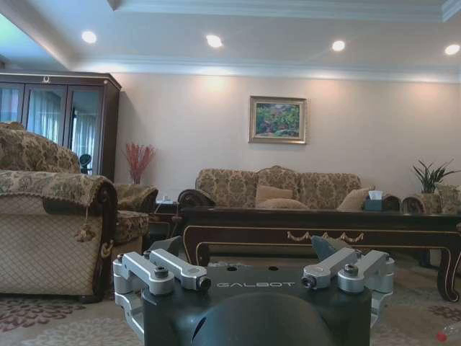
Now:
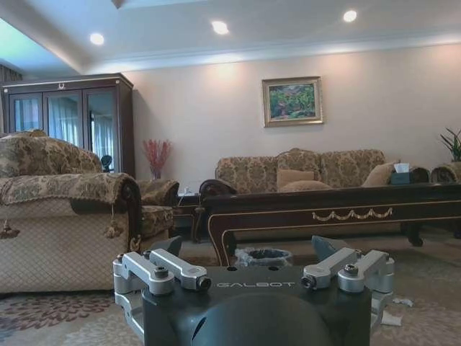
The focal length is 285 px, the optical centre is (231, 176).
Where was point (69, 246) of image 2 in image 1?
[36, 247]
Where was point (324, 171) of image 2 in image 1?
[302, 190]
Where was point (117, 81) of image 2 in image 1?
[105, 81]
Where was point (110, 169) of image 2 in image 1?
[88, 168]
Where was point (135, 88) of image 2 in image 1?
[122, 90]
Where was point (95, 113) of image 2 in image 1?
[78, 111]
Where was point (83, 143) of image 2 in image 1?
[62, 140]
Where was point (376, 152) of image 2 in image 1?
[353, 177]
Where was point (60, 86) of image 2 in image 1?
[44, 80]
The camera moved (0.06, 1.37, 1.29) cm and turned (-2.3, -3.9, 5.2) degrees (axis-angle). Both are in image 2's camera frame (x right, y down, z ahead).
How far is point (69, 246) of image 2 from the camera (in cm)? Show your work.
Match in image 1: (36, 247)
Lens distortion: small
Without the rotation = (36, 247) rotated by (2.3, 3.9, -5.2) degrees = (71, 248)
Disparity in x = 71 − 69 = 2 px, too small to triangulate
Estimated depth ≈ 153.5 cm
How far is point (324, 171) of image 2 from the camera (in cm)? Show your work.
Match in image 1: (302, 190)
Lens distortion: small
Without the rotation = (302, 190) rotated by (2.3, 3.9, -5.2) degrees = (323, 171)
Disparity in x = 323 − 324 = -1 px, too small to triangulate
Estimated depth ≈ 346.1 cm
